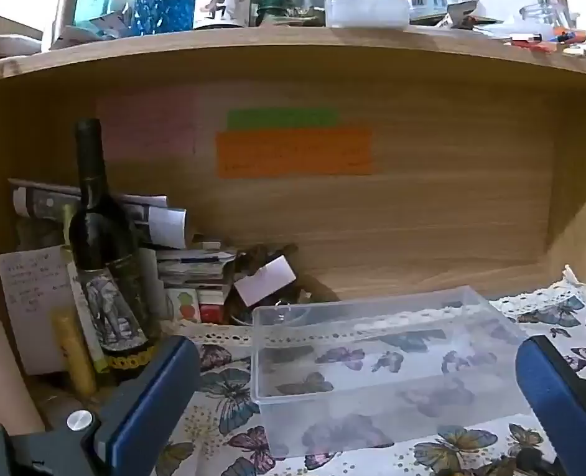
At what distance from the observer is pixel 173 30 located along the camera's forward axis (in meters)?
0.287

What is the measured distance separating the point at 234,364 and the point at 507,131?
0.503 meters

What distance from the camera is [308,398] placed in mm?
268

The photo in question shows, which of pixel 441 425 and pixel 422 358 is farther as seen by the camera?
pixel 422 358

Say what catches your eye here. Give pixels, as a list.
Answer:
- wooden shelf (297, 51)
- dark glass wine bottle (106, 257)

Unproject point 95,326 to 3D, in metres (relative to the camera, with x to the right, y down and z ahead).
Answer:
(-0.203, 0.088, 0.344)

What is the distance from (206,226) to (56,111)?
287mm

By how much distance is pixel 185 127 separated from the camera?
0.482 metres

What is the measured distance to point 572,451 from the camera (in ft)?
0.197

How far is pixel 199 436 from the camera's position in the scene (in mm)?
320

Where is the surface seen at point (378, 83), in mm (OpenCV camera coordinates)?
(110, -208, 476)

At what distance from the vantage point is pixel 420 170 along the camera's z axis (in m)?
0.514

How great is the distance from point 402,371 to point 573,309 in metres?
0.298

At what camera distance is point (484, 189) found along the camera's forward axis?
1.721ft

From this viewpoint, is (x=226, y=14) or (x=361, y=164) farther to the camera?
(x=361, y=164)

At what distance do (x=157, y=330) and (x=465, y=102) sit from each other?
1.640 feet

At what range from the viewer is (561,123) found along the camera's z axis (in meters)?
0.478

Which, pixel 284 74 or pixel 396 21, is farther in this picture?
pixel 284 74
